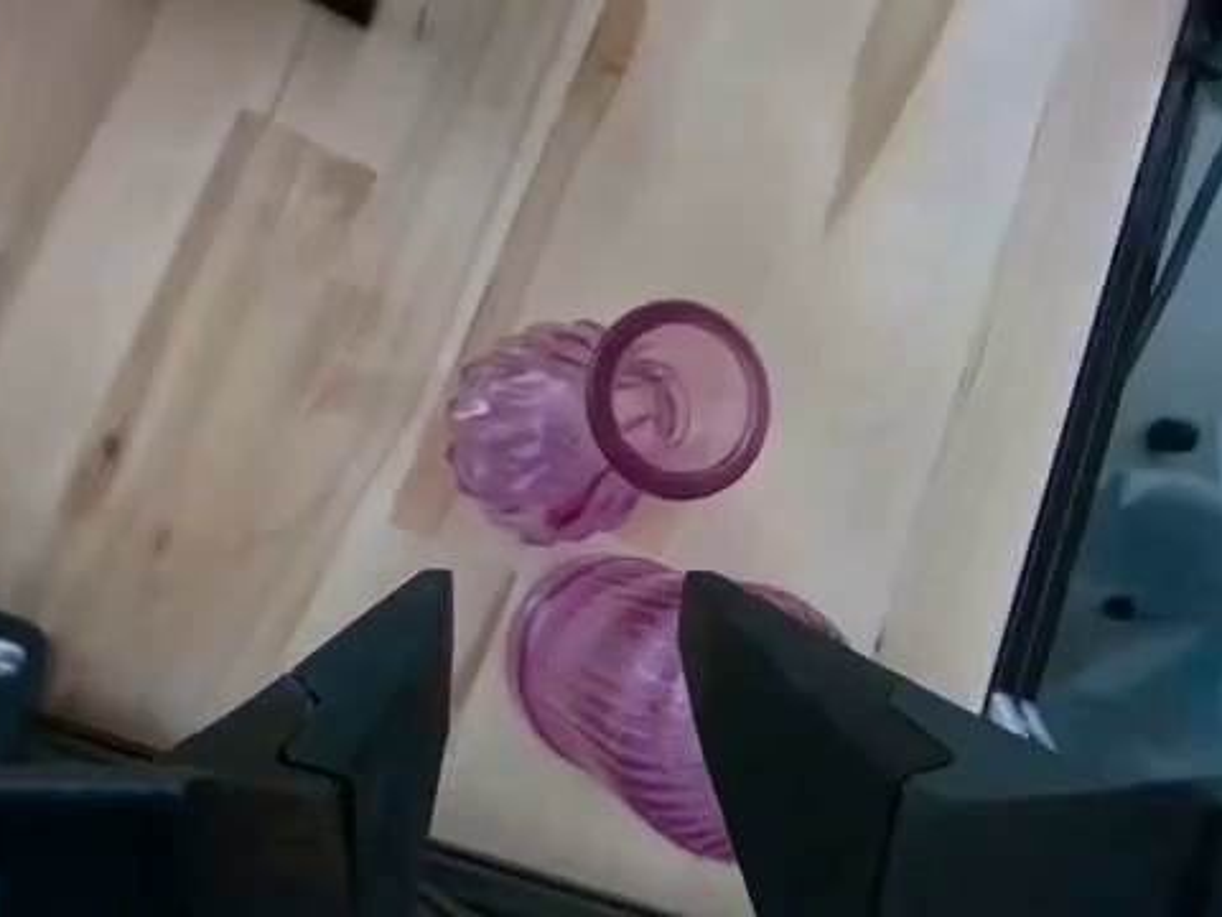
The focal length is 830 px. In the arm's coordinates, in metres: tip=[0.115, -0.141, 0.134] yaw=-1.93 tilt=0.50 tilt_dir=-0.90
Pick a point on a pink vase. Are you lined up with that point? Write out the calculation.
Pink vase: pixel (604, 416)
Spot straight below the gripper: (408, 566)
Offset right in the picture ≈ 0.017 m
Offset up in the picture ≈ 0.031 m
Picture right, in the arm's axes = (cos(yaw), sin(yaw)) = (cos(-1.93), sin(-1.93)) = (-0.352, -0.936)
Picture up, in the arm's axes = (-sin(yaw), cos(yaw)) = (0.936, -0.352)
Move = offset right × picture right + offset up × picture up = 0.017 × (-0.352, -0.936) + 0.031 × (0.936, -0.352) = (0.023, -0.027) m
New position = tip + move = (0.115, -0.141) + (0.023, -0.027) = (0.138, -0.168) m
Length of the move = √(0.023² + (-0.027)²) = 0.035 m
Lined up (within 0.02 m)? 0.035 ≥ 0.02, so no
